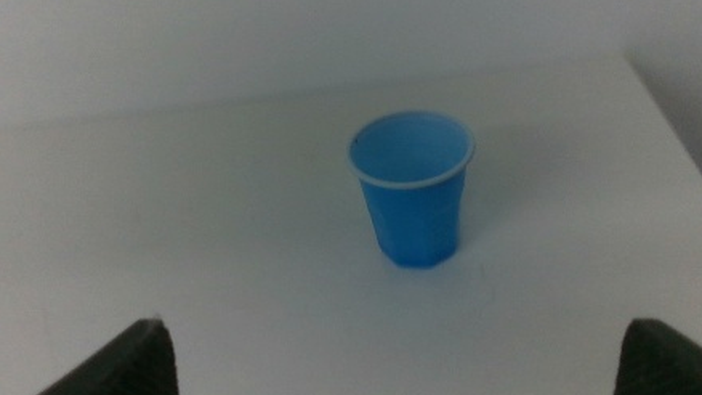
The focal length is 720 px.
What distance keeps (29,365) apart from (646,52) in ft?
1.697

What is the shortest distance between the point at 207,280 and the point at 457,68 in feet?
0.950

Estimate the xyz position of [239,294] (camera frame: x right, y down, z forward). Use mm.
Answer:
(-67, 58, 434)

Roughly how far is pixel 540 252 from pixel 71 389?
14.47 inches

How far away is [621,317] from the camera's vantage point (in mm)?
384

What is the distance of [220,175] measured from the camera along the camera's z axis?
536 mm

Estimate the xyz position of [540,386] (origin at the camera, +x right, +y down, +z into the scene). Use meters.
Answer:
(0.093, 0.092, 0.358)

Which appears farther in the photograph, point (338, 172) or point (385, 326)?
point (338, 172)

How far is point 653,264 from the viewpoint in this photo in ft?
1.345

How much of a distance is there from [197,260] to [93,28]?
0.234 m

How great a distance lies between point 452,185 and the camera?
1.255ft

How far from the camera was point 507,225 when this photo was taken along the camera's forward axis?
452 mm

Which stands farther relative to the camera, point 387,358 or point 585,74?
point 585,74

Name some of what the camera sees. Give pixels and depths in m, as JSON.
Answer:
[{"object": "cup", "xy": [415, 206], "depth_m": 0.386}]

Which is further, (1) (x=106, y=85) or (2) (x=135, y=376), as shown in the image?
(1) (x=106, y=85)

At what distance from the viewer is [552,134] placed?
1.715ft

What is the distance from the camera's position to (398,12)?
575 millimetres

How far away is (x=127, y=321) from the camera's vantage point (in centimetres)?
42.7
